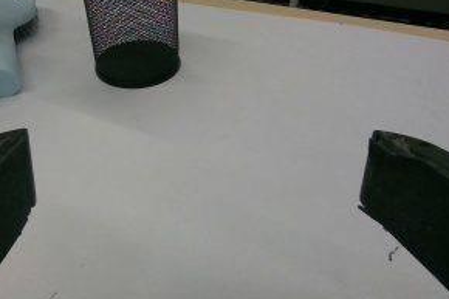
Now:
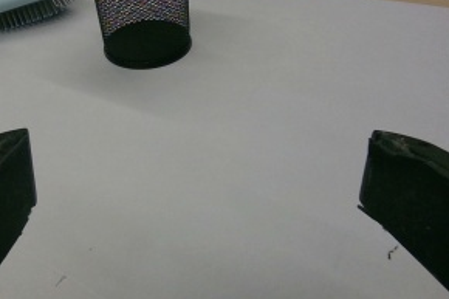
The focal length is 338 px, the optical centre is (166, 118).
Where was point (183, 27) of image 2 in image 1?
[172, 48]
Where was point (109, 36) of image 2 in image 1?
[100, 55]
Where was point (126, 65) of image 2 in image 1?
[116, 84]
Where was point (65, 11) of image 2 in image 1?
[54, 30]
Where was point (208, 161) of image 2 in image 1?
[196, 179]
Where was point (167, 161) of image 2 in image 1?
[157, 179]
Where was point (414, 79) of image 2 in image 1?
[389, 103]
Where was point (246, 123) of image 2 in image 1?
[233, 142]
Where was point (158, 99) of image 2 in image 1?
[148, 118]
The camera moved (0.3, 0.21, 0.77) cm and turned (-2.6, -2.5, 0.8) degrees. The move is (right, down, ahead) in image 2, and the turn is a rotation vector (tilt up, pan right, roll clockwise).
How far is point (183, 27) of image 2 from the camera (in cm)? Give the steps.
In image 1: (172, 48)
Lens distortion: small
With the camera's turn undone = (172, 48) rotated by (2.6, 2.5, -0.8) degrees = (186, 32)
Parallax in y = 32 - 27 = 5 px, too small to triangulate
Depth by eye: about 29.1 cm
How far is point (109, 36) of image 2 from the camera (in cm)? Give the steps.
In image 1: (100, 55)
Lens distortion: small
With the camera's turn undone = (100, 55) rotated by (2.6, 2.5, -0.8) degrees = (114, 40)
Parallax in x = 114 - 109 = 5 px, too small to triangulate
Depth by eye: about 28.7 cm
